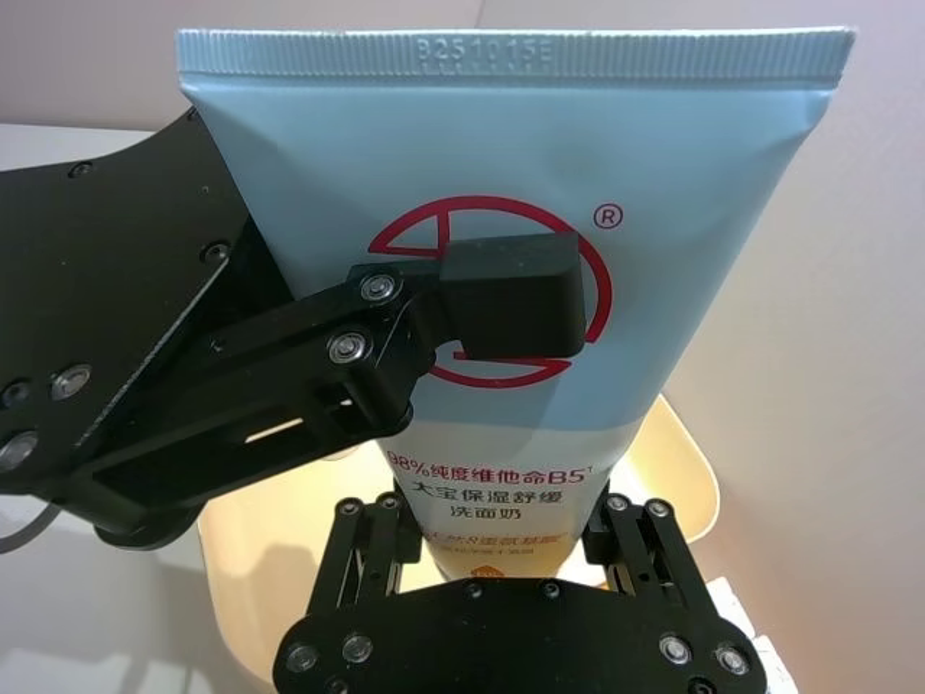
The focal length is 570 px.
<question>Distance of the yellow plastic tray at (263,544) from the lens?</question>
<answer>380 mm.</answer>
